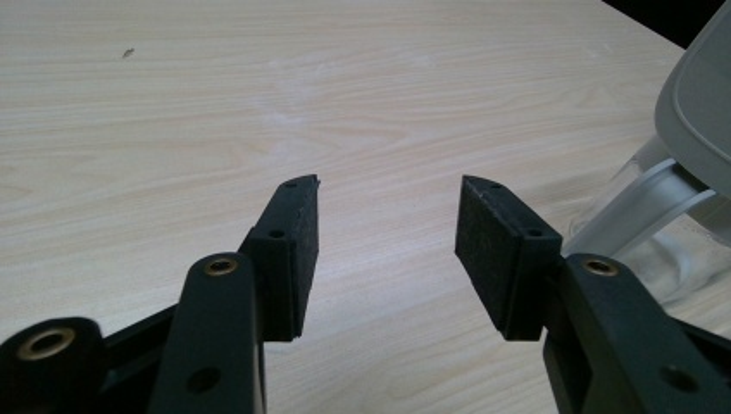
- Depth order question: does pixel (235, 232) come after pixel (688, 178) going away from the camera?
a: Yes
b: No
- a
- Please tell me the depth of pixel (61, 304) as seen from the camera.
a: 250 mm
b: 172 mm
- b
- Please compare pixel (119, 287) and pixel (218, 354) and say which is nearer to the camera.
a: pixel (218, 354)
b: pixel (119, 287)
- a
- depth of pixel (343, 18)
a: 260 mm
b: 409 mm
- b
- Calculate the distance from pixel (235, 232) to pixel (688, 178).
a: 222 mm
b: 488 mm
- a
- Please tell me the depth of pixel (323, 102) as seen from the camera.
a: 655 mm
b: 304 mm
- b
